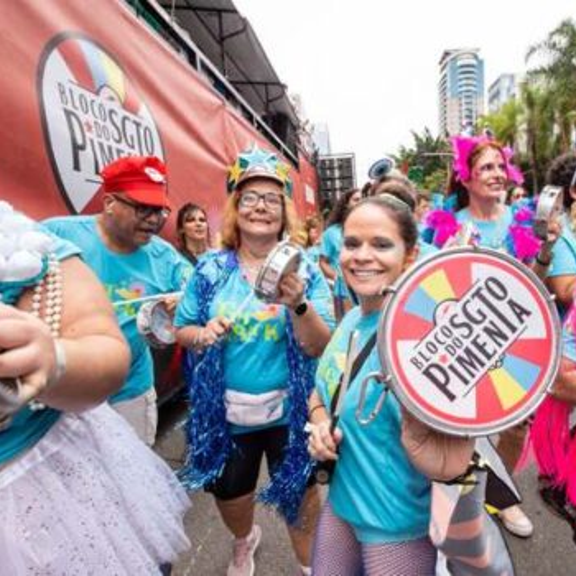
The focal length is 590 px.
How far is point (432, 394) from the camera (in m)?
0.925
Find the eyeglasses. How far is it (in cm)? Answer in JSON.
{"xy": [144, 208], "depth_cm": 181.4}
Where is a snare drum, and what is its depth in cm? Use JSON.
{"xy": [468, 343], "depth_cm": 94.1}
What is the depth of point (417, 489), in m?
1.132
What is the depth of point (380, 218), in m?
1.231
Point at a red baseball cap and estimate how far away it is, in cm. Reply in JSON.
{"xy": [137, 180], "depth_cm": 179.2}
